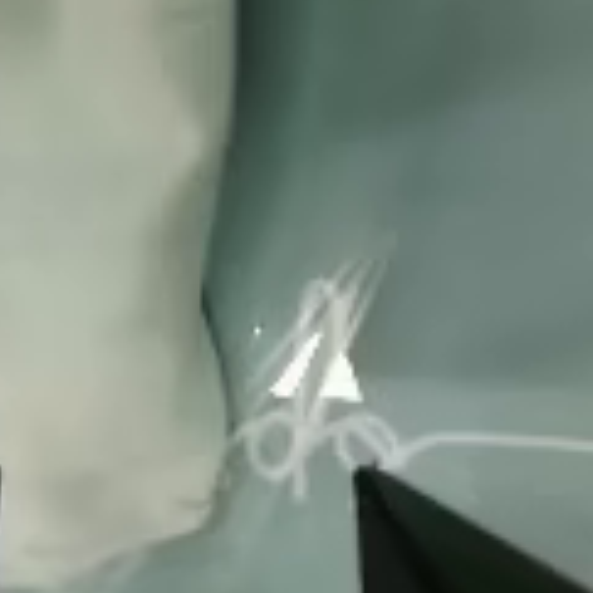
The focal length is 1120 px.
Q1. What distance is the spot at [301, 468] from the camera at? Round it.
A1. 22 centimetres

Q2. Quick check: how far is the spot at [169, 222] from the spot at [517, 566]? Round it.
A2. 8 centimetres

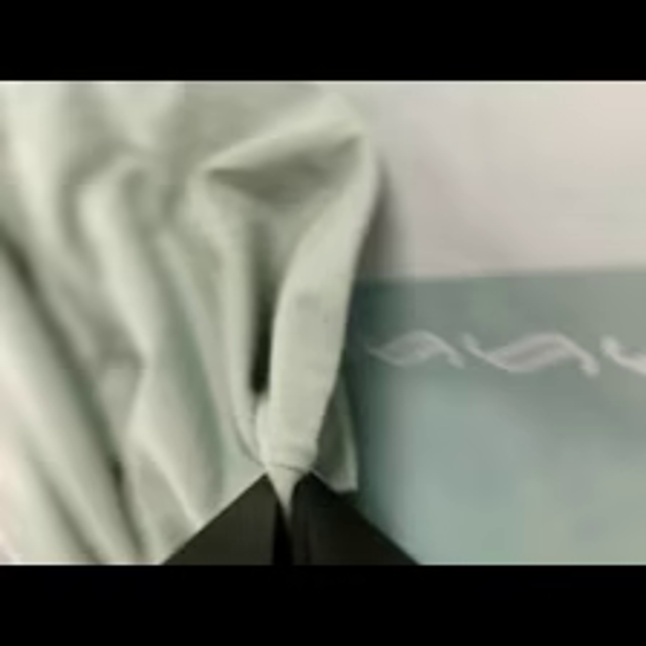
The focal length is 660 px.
Q3. What distance is the spot at [491, 310] from the camera at? Round it.
A3. 17 centimetres

Q4. Quick check: how far is the spot at [491, 310] from the spot at [431, 209]? Round it.
A4. 3 centimetres

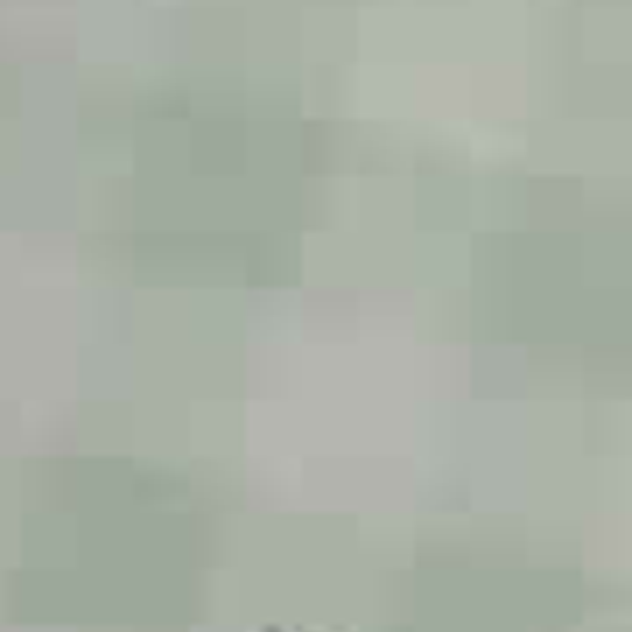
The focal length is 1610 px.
Q5. What distance is the spot at [80, 129] from the camera at? Round it.
A5. 35 centimetres

Q6. Quick check: how far is the spot at [80, 129] from the spot at [10, 305]? Round it.
A6. 4 centimetres

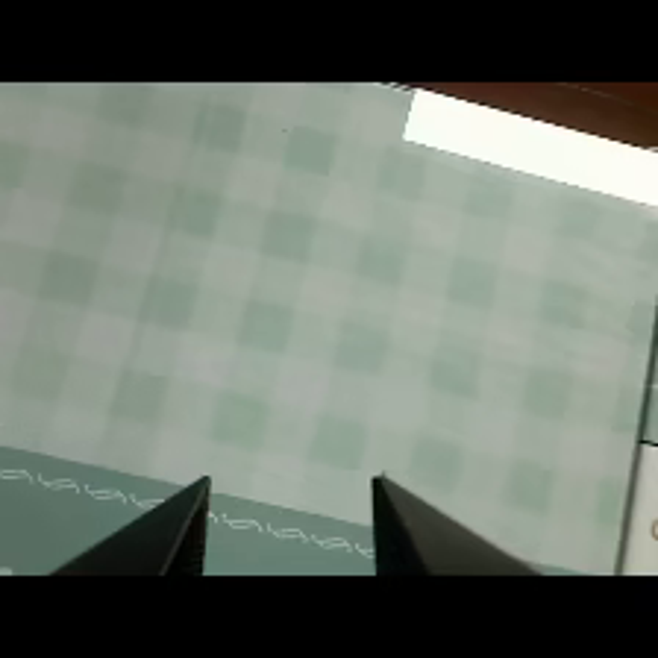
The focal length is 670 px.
Q7. What distance is the spot at [380, 453] from the camera at? Round it.
A7. 54 centimetres

Q8. Quick check: how far is the spot at [471, 315] from the spot at [539, 121]? Round it.
A8. 19 centimetres

